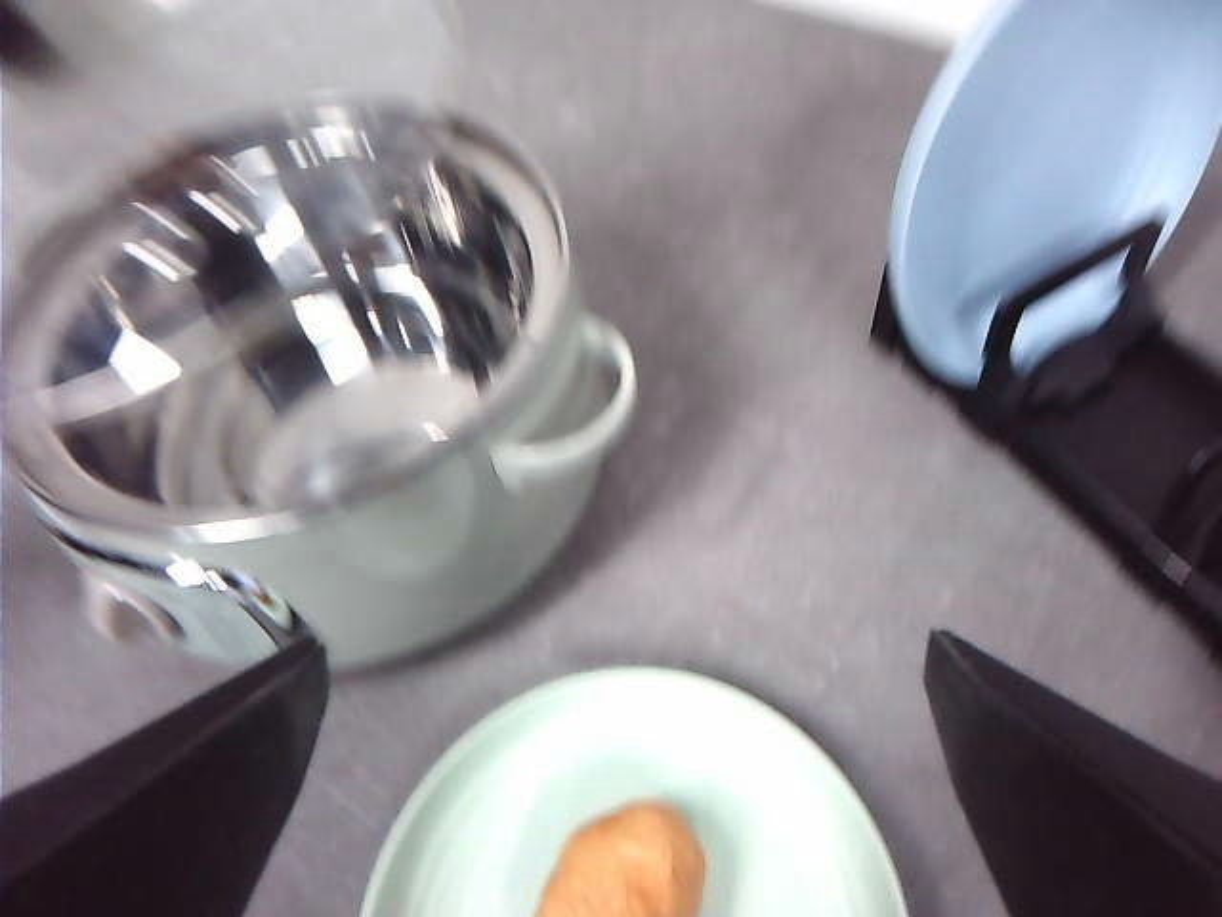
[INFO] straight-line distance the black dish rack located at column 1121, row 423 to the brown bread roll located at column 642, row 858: 324 millimetres
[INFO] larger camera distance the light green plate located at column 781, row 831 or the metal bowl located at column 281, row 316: the metal bowl
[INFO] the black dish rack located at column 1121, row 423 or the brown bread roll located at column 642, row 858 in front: the brown bread roll
